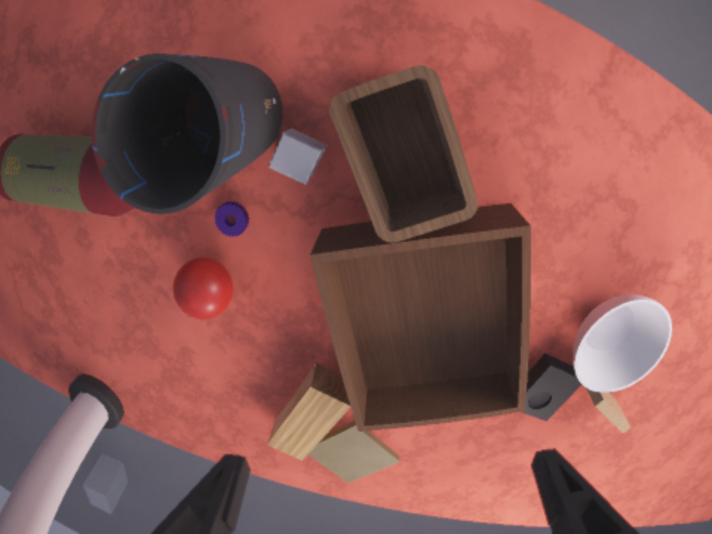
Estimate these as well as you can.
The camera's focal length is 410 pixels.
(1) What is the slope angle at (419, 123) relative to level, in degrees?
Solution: 0 deg
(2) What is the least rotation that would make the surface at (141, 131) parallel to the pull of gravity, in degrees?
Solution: 1 deg
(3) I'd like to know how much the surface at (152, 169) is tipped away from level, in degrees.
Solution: 90 deg
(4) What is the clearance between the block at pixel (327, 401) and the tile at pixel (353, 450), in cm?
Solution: 0.9 centimetres
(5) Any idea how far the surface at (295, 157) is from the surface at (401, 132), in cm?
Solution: 8.3 centimetres
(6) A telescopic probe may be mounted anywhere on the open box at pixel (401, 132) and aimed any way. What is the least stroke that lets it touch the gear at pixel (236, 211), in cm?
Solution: 11.1 centimetres
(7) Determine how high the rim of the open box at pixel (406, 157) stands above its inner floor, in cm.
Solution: 5.9 centimetres
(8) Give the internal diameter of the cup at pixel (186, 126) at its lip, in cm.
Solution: 8.6 centimetres
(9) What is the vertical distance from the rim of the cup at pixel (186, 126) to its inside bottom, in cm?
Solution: 12.0 centimetres
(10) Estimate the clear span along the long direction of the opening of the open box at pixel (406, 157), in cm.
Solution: 9.3 centimetres
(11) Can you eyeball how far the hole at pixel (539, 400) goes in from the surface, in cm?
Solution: 0.5 centimetres
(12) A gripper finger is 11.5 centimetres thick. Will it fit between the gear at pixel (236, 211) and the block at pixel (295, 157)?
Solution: Nope
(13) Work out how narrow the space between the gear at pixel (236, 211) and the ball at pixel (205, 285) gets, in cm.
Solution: 2.4 centimetres
